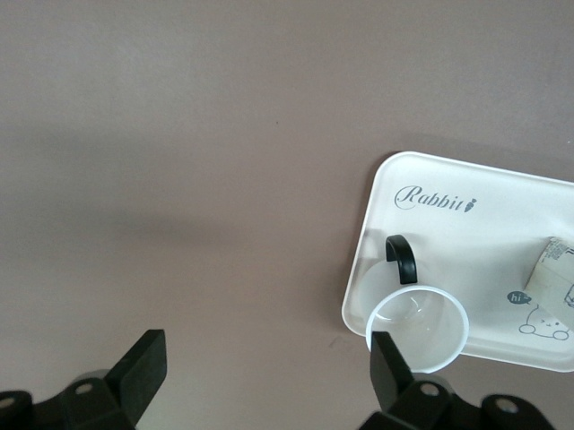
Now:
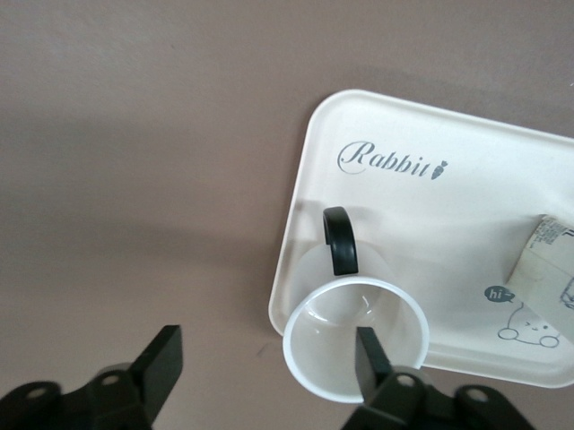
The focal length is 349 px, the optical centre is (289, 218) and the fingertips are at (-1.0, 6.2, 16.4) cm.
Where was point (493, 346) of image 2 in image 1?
[516, 338]
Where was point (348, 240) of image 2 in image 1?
[410, 259]
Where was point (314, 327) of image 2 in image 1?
[377, 324]
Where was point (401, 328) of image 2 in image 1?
[446, 323]
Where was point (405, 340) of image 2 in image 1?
[449, 333]
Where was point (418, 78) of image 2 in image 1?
[454, 140]
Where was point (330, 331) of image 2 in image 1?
[388, 327]
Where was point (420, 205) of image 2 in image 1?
[456, 231]
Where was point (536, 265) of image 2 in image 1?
[547, 275]
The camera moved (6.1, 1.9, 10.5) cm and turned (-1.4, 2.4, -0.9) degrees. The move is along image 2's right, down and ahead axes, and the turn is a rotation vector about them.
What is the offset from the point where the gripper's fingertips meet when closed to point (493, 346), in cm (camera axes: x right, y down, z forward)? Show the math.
In image 1: (516, 338)
Lens distortion: small, but there's too little parallax to triangulate reliably
Estimated depth ≈ 32.8 cm
Right of the camera ≈ 19.4 cm
Down from the camera ≈ 12.2 cm
From the fingertips = (right, down, depth) - fingertips = (19.4, 12.2, 32.8) - (-1.0, 6.2, 16.4) = (20.4, 6.0, 16.4) cm
Would closing now pinch that exact spot? no
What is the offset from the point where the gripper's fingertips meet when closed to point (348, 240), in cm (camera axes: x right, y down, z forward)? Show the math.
In image 1: (410, 259)
Lens distortion: small
Corrected for the turn = (410, 259) rotated by (1.4, -2.4, 0.9) degrees = (393, 252)
Shift in x = 393 - 348 = 45 px
Pixels from centre = 393 - 289 = 104 px
Depth = (focal length × move right - pixels from centre × move ahead) / shift = (349 × 6.1 - 104 × 10.5) / 45 = (2128.9 - 1092) / 45 = 1036.9 / 45 = 23.0 cm
Right of the camera = (x - centre x) × depth / focal length = (348 - 289) × 23.0 / 349 = 3.9 cm
Down from the camera = (y - centre y) × depth / focal length = (240 - 218) × 23.0 / 349 = 1.4 cm
From the fingertips = (right, down, depth) - fingertips = (3.9, 1.4, 23.0) - (-1.0, 6.2, 16.4) = (4.9, -4.8, 6.6) cm
Would closing now pinch that exact spot? no
